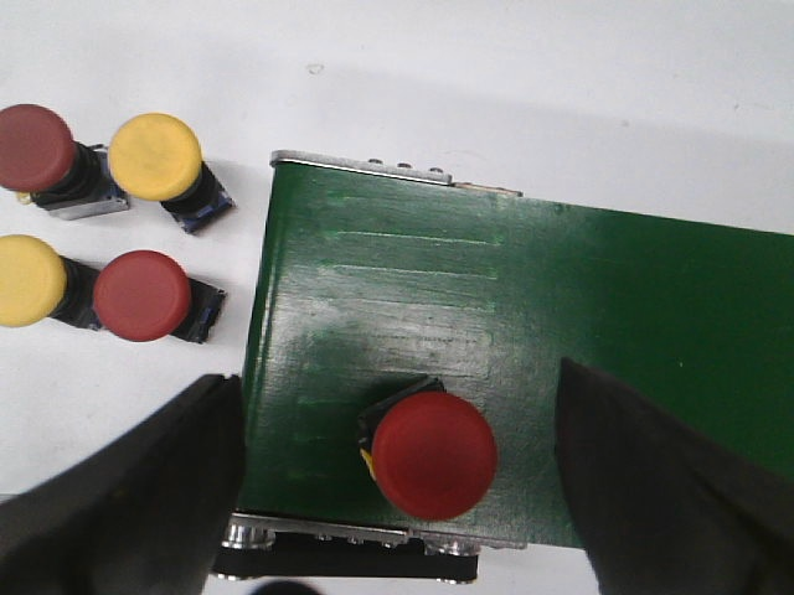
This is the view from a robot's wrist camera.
[request] Does nudging the red button near (434, 445) toward the right edge of the picture mean closing in on the yellow button near (155, 149) sideways?
[reply] No.
[request] To make the yellow button near (155, 149)'s bounding box enclose the red button near (434, 445) as well, do you extend it on the left or right side?
[reply] Right.
